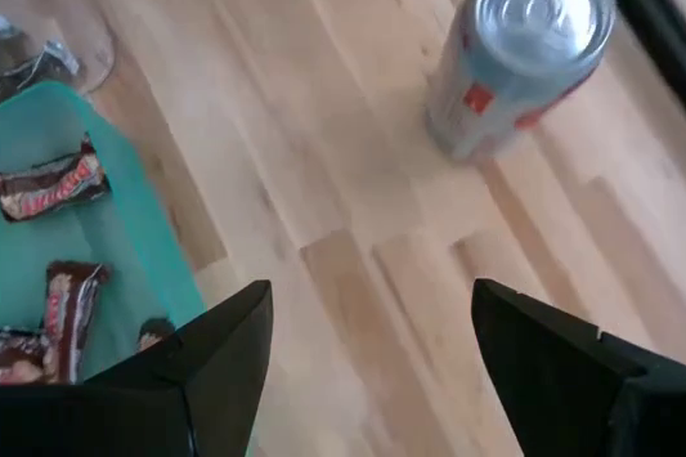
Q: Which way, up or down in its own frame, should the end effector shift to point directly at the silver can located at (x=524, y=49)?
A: The gripper should go up.
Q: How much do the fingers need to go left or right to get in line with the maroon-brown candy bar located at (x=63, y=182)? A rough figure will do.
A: Roughly 20cm to the left.
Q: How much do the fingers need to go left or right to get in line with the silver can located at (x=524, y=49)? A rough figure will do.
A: Roughly 6cm to the right.
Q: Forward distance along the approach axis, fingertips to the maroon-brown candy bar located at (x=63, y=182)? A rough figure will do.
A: 17cm.
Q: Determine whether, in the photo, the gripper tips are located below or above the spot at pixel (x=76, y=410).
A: In the photo, the gripper tips are above the spot at pixel (x=76, y=410).
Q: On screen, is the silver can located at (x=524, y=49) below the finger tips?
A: No.
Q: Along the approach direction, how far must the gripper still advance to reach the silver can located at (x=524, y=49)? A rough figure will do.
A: Estimated 8cm.
